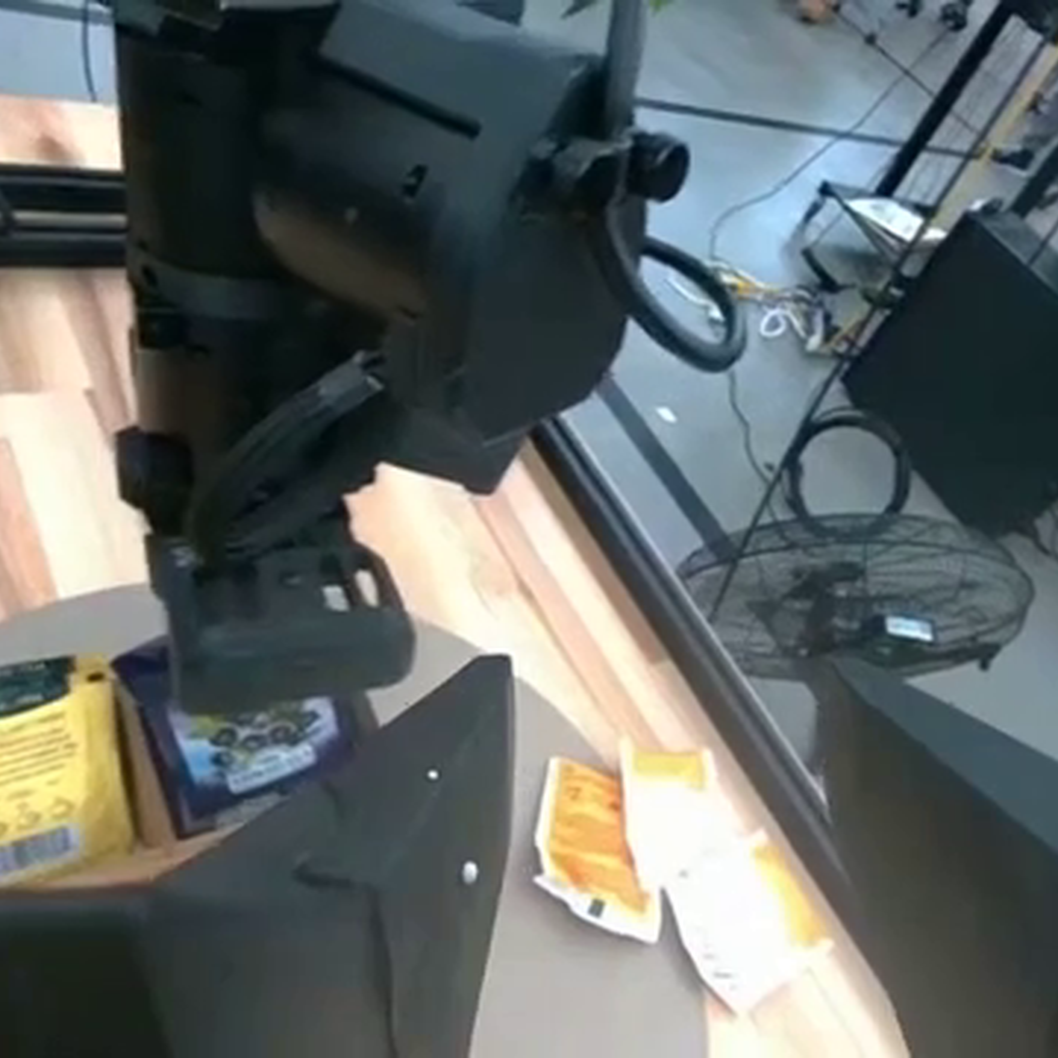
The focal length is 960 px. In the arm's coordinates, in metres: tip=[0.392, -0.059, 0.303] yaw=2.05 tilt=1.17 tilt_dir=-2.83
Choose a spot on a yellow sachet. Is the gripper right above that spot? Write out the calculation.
Yellow sachet: at (4, 736)
Going straight down, the gripper lands: below the picture
Gap right in the picture ≈ -0.127 m
Gap up in the picture ≈ 0.119 m
Picture right, in the arm's axes = (cos(yaw), sin(yaw)) = (cos(2.05), sin(2.05)) = (-0.461, 0.887)
Picture up, in the arm's axes = (-sin(yaw), cos(yaw)) = (-0.887, -0.461)
Move = gap right * picture right + gap up * picture up = -0.127 * (-0.461, 0.887) + 0.119 * (-0.887, -0.461) = (-0.047, -0.168) m
Goal = tip + move = (0.392, -0.059) + (-0.047, -0.168) = (0.345, -0.227) m
Distance to move = sqrt((-0.047)^2 + (-0.168)^2) = 0.174 m
Lined up (within 0.02 m)? 0.174 >= 0.02, so no
